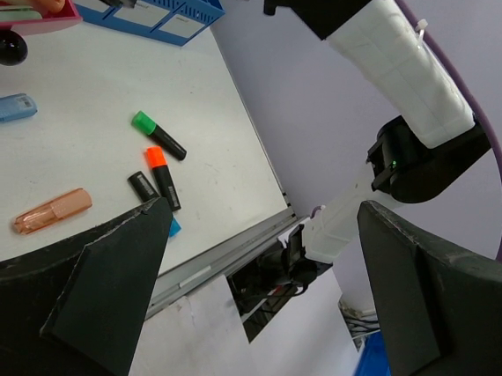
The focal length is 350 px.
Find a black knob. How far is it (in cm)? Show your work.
Position in the image: (18, 56)
Opposite edges: (14, 33), (14, 64)
Apparent span = 64 − 33 = 31 px
Physical span ≈ 2.7 cm
Distance = focal length × physical span ÷ apparent span = 350 × 2.7 ÷ 31 = 30.5 cm
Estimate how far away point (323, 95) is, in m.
0.86
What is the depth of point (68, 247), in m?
0.09
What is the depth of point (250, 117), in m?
0.88
